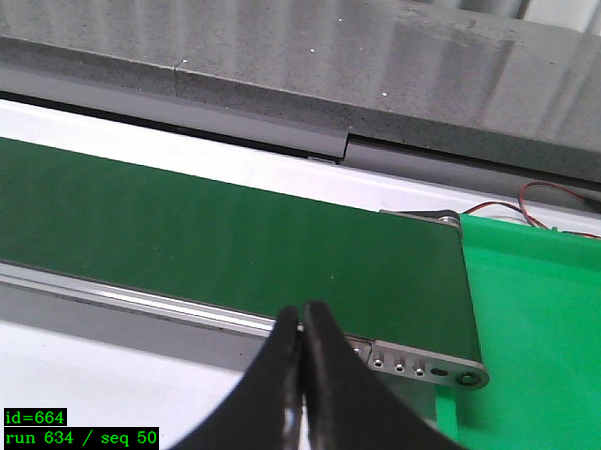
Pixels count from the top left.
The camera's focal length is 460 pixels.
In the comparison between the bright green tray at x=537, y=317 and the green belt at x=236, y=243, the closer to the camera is the green belt.
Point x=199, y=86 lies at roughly 58 centimetres from the camera.
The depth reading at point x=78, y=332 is 38 centimetres.
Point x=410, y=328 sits 33 centimetres from the camera.
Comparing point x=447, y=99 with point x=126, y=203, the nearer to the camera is point x=126, y=203.
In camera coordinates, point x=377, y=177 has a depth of 62 centimetres.
